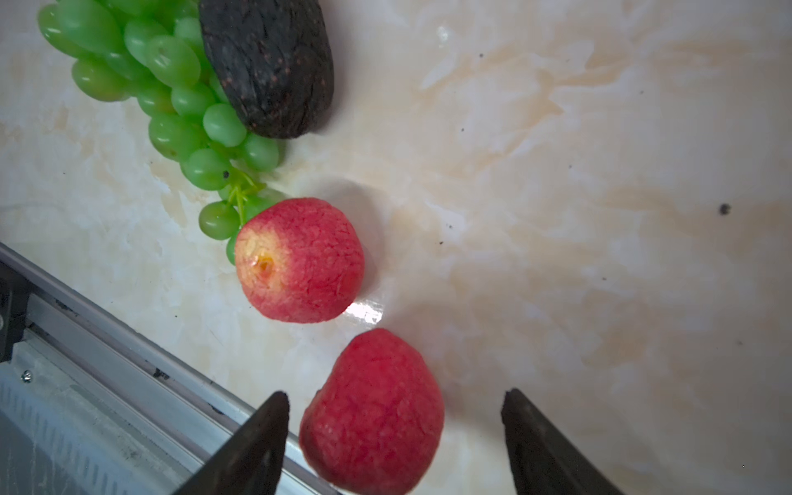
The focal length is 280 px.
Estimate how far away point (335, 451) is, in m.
0.085
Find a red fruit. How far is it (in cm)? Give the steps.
Position in the image: (372, 420)
Endpoints: (324, 384), (434, 453)
Size in the image = √((434 − 324)² + (453 − 384)²) = 130 px
True size ≈ 4.4 cm
Depth = focal length × true size / size in the image = 280 × 4.4 / 130 = 9.5 cm
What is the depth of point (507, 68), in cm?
12.0
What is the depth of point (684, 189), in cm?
10.3
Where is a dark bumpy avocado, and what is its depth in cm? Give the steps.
Position in the image: (265, 38)
Endpoints: (214, 69), (333, 69)
Size in the image = 333 − 214 = 119 px
True size ≈ 4.7 cm
Depth = focal length × true size / size in the image = 280 × 4.7 / 119 = 11.1 cm
